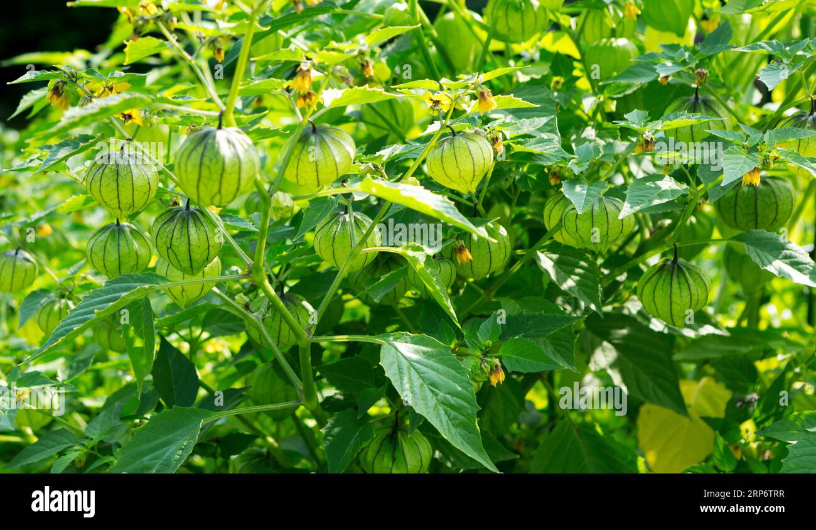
need distance the green leaf @ <101, 307> to the dark veined husk @ <216, 165>
[millimeters]
The distance is about 129 millimeters.
From the camera's point of view, is the surface at <459, 30> more than 2000 millimeters away? True or false?
false
In this picture, how far from the camera is the surface at <383, 115> in millimeters?
Maybe 863 millimeters.
Is the dark veined husk @ <216, 165> at less than 1100 millimeters from the camera? True or false?
true
The surface at <617, 363> or the green leaf @ <101, 307>: which one is nearer the camera?
The green leaf @ <101, 307> is closest.
Need depth of the surface at <486, 340> from the camera. [millimeters]
That's 662 millimeters.
How much distance lies between the surface at <617, 363> and the surface at <459, 30>, point to point in millimeters?
I'd say 282 millimeters.
